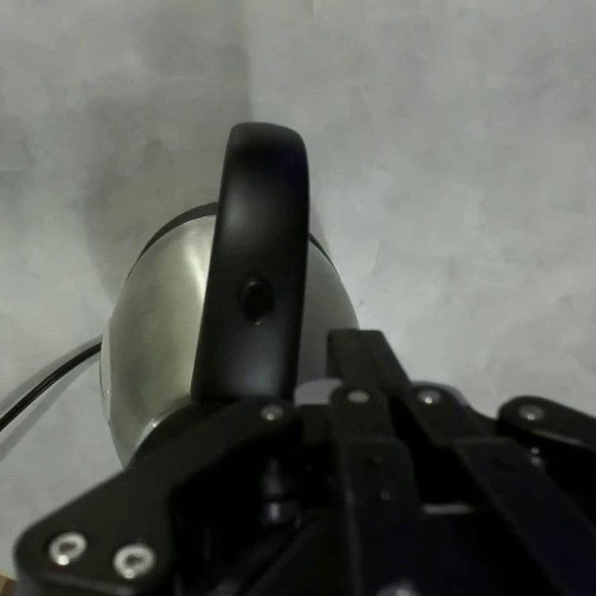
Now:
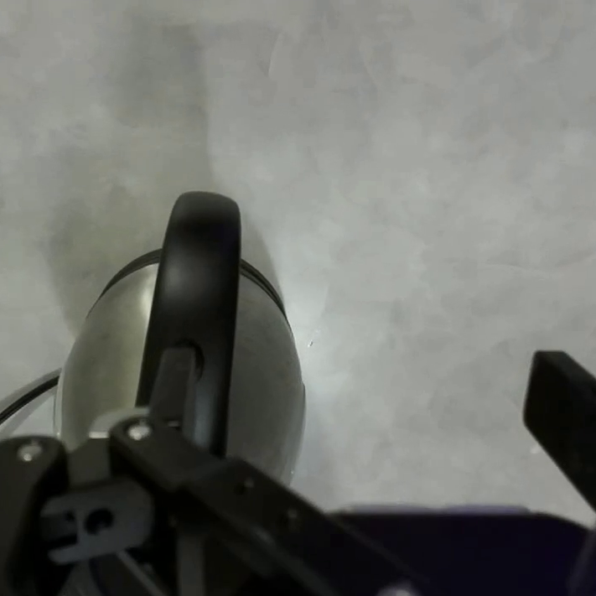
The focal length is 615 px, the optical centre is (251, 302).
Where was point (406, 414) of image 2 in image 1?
[463, 377]
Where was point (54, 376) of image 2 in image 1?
[93, 344]
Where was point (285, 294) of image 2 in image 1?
[333, 251]
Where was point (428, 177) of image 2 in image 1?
[486, 118]
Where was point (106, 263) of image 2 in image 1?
[144, 223]
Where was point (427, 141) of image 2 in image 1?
[484, 79]
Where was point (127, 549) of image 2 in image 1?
on the gripper
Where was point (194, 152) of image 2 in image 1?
[235, 100]
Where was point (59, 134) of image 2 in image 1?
[92, 85]
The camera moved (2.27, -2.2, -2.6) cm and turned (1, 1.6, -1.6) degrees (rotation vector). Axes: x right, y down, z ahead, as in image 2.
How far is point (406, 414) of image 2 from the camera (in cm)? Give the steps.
Same point in image 1: (463, 377)
Lens distortion: small
Without the rotation = (463, 377) rotated by (-1, -1.6, 1.6) degrees = (442, 393)
Parallax in x = 442 − 406 = 36 px
Pixels from centre = 442 − 251 = 191 px
Depth = (focal length × move right − pixels from centre × move ahead) / parallax = (615 × 2.27 − 191 × (-2.6)) / 36 = (1396.05 − (-496.6)) / 36 = 1892.65 / 36 = 52.6 cm
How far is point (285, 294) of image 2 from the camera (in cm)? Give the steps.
Same point in image 1: (333, 251)
Lens distortion: small
Without the rotation = (333, 251) rotated by (-1, -1.6, 1.6) degrees = (317, 264)
Parallax in x = 317 − 285 = 32 px
Pixels from centre = 317 − 251 = 66 px
Depth = (focal length × move right − pixels from centre × move ahead) / parallax = (615 × 2.27 − 66 × (-2.6)) / 32 = (1396.05 − (-171.6)) / 32 = 1567.65 / 32 = 49.0 cm
